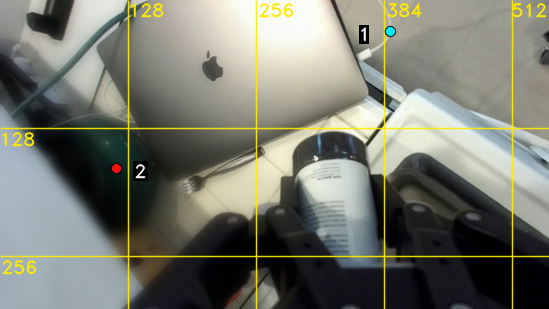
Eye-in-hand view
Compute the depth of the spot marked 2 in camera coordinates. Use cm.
51.1 centimeters

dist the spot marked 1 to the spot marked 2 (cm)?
114.0 centimeters

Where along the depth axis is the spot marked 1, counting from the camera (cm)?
124.0 centimeters

